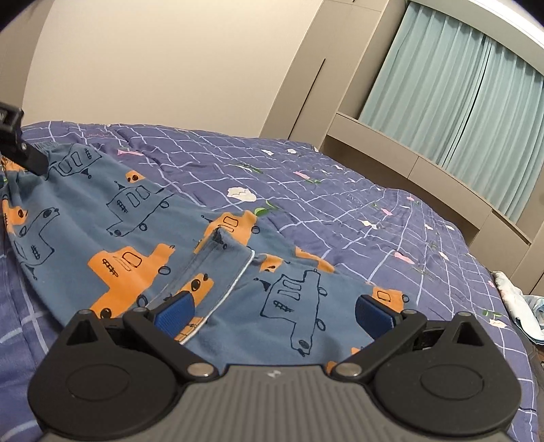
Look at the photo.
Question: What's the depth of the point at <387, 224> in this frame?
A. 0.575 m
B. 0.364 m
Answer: A

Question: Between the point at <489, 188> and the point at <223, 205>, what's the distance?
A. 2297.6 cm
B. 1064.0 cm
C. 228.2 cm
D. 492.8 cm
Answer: C

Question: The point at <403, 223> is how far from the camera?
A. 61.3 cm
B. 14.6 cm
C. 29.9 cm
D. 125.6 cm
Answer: A

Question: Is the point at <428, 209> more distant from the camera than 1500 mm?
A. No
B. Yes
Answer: A

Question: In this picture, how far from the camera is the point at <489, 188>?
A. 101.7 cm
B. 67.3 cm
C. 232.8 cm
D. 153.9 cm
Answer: D

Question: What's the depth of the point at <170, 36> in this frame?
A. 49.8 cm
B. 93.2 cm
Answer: B

